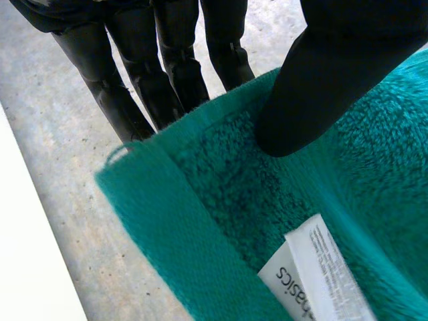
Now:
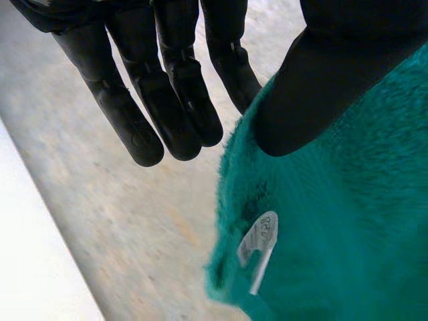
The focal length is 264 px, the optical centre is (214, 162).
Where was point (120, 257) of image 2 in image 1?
[96, 232]
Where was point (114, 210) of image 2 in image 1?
[96, 188]
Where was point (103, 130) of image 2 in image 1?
[96, 107]
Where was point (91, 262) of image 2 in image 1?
[67, 232]
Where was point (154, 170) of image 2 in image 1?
hidden
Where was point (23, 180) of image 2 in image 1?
[7, 142]
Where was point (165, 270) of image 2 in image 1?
[137, 250]
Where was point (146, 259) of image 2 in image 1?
[120, 237]
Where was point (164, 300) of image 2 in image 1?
[132, 277]
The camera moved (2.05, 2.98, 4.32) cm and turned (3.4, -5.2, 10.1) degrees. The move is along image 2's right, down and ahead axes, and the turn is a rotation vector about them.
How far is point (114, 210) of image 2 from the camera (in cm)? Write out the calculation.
Match in image 1: (96, 188)
Lens distortion: small
With the camera's turn undone = (96, 188) rotated by (-3.4, 5.2, -10.1) degrees = (130, 220)
Disparity in x = 130 - 114 = 16 px
Pixels from centre = 130 - 214 = -84 px
Depth = (focal length × move right - pixels from centre × move ahead) / disparity = (264 × 2.05 - (-84) × 4.32) / 16 = (541.2 - (-362.88)) / 16 = 904.08 / 16 = 56.5 cm
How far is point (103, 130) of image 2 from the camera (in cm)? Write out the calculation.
Match in image 1: (96, 107)
Lens distortion: small
With the camera's turn undone = (96, 107) rotated by (-3.4, 5.2, -10.1) degrees = (118, 143)
Disparity in x = 118 - 103 = 15 px
Pixels from centre = 118 - 214 = -96 px
Depth = (focal length × move right - pixels from centre × move ahead) / disparity = (264 × 2.05 - (-96) × 4.32) / 15 = (541.2 - (-414.72)) / 15 = 955.92 / 15 = 63.7 cm
